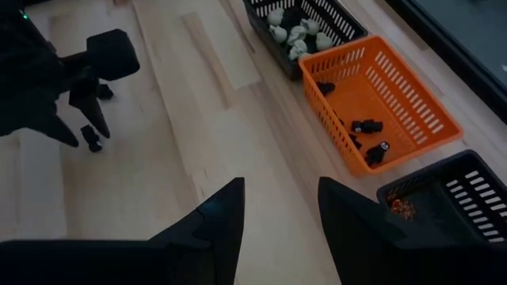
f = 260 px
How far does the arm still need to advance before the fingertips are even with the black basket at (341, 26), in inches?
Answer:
It's 11.4 in.
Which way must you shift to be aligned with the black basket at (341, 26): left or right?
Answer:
Easy: right.
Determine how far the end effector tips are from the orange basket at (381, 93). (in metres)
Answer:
Approximately 0.284 m.
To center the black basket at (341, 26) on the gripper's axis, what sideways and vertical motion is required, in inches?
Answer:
Shift 4.2 in to the right and 3.3 in up.
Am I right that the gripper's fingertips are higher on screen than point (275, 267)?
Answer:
Yes.
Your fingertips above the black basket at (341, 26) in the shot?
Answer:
No.
